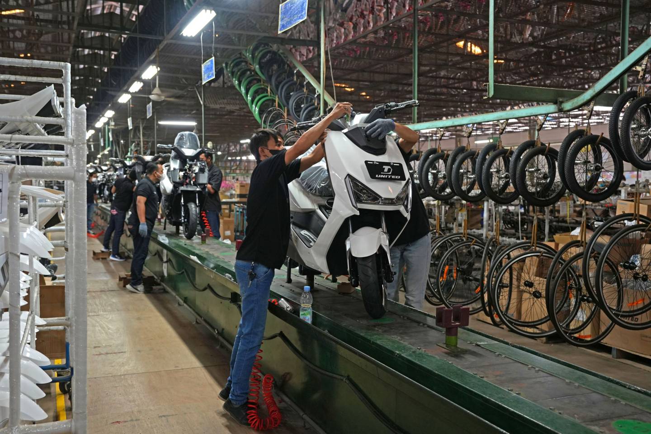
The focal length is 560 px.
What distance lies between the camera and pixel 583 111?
49.2 feet

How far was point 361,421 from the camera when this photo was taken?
263cm

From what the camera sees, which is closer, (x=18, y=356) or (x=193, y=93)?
(x=18, y=356)

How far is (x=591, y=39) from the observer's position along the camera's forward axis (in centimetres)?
840

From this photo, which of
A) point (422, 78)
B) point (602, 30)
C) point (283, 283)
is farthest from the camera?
point (422, 78)

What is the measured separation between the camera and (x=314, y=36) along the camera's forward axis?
352 inches

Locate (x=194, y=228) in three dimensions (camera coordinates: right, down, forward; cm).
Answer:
(-167, 15, 720)

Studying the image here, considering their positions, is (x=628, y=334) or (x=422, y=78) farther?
(x=422, y=78)

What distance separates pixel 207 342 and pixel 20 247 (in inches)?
137

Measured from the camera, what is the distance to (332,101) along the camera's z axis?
6801mm

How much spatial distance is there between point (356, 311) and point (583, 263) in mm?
2120

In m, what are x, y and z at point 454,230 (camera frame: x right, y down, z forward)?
(1.74, 0.19, 7.62)

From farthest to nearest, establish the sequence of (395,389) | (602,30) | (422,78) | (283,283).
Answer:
(422,78) → (602,30) → (283,283) → (395,389)

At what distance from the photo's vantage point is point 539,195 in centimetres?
476

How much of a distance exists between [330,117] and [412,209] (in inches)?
48.5

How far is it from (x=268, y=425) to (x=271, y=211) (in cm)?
125

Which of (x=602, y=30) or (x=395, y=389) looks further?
(x=602, y=30)

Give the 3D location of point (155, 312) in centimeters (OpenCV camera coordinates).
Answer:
(-190, 107, 631)

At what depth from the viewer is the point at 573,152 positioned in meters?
4.18

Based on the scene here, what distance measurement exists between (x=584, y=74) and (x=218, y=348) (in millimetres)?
9559

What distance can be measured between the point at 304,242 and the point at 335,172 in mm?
690

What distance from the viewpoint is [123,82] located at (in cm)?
1252

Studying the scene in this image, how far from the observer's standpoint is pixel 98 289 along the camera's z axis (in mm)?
7578
